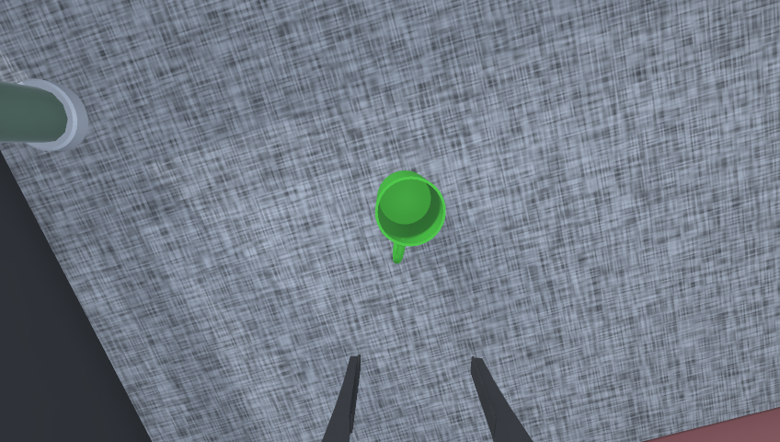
Report fingertip-to-mug at x=408, y=211 range.
=> about 0.382 meters
Which way should the end effector shift to line up with the spot at x=516, y=149, left or right?
=> right
Relative to where the hand is now, is the spot at x=300, y=301 left or right?
=> left
How far is the spot at x=300, y=301 in front of your fingers, counting only the gripper's forward direction?
=> about 0.376 meters
To aim the TCP right at the spot at x=516, y=149, is that up or down in the image?
=> up
Please say distance from gripper finger tip until the spot at x=422, y=205.
=> about 0.384 meters
please estimate depth for the spot at x=516, y=149
=> about 0.480 meters
